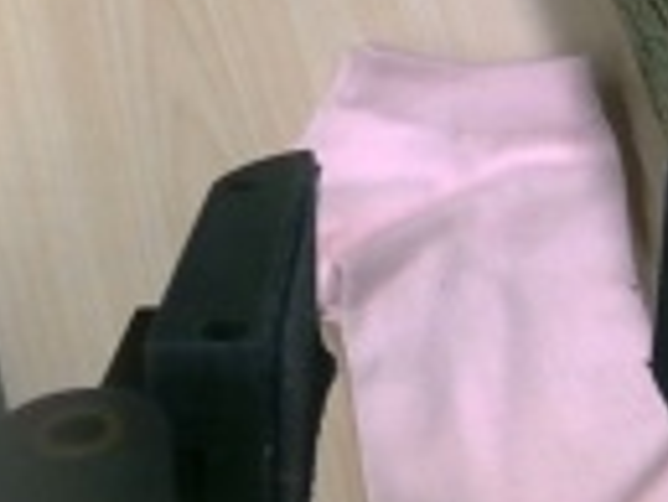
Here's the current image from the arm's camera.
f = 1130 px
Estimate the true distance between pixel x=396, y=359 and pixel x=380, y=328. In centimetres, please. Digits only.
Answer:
0.8
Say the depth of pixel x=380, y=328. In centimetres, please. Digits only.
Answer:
27.9
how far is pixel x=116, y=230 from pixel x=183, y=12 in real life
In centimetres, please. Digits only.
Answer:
6.6
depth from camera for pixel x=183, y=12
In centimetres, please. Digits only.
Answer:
32.6
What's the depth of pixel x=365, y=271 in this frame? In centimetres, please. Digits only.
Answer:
29.8
